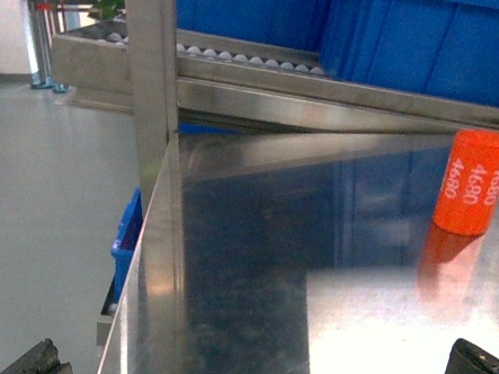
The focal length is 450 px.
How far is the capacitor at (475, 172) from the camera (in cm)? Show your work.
Real span ≈ 9.4 cm
Edges: (454, 235), (489, 131)
Span in pixels = sqrt((489 - 454)^2 + (235 - 131)^2) = 110 px
Depth = focal length * real span / span in pixels = 450 * 9.4 / 110 = 38.5 cm
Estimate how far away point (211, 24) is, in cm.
114.3
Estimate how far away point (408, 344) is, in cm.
28.3
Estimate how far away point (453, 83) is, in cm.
75.9
